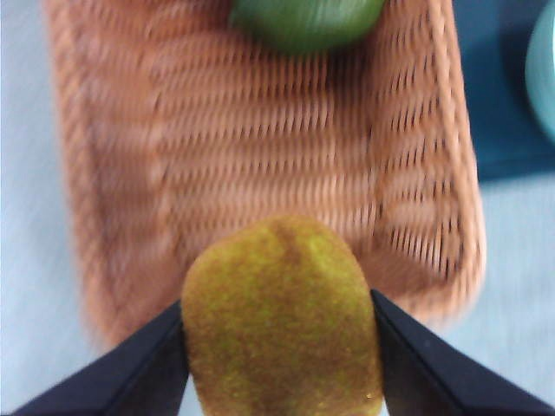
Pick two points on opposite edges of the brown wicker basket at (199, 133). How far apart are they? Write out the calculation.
True span ≈ 19.7 cm
Edges: (66, 172), (471, 145)
Span in pixels = sqrt((471 - 66)^2 + (172 - 145)^2) = 406 px
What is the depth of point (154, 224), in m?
0.236
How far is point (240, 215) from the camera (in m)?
0.244
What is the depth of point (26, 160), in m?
0.250
